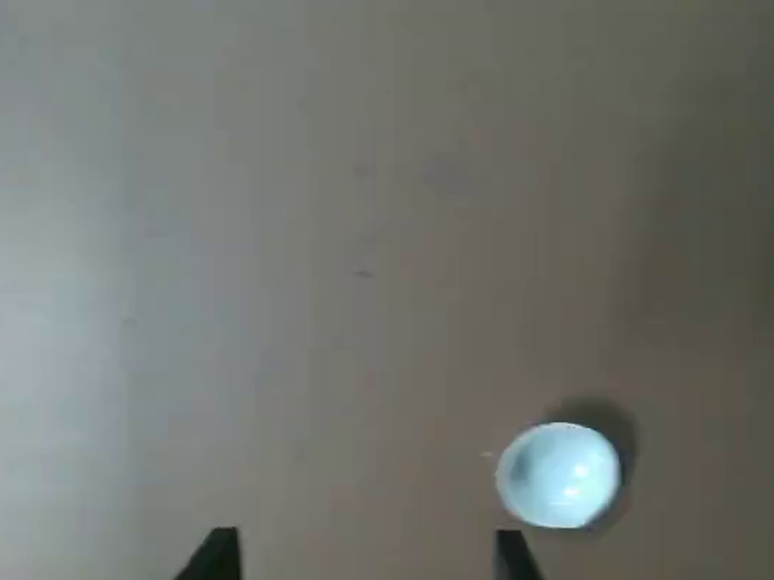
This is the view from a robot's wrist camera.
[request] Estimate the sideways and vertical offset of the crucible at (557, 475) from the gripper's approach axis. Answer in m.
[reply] right: 0.099 and down: 0.038
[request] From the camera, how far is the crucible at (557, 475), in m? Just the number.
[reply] 0.327
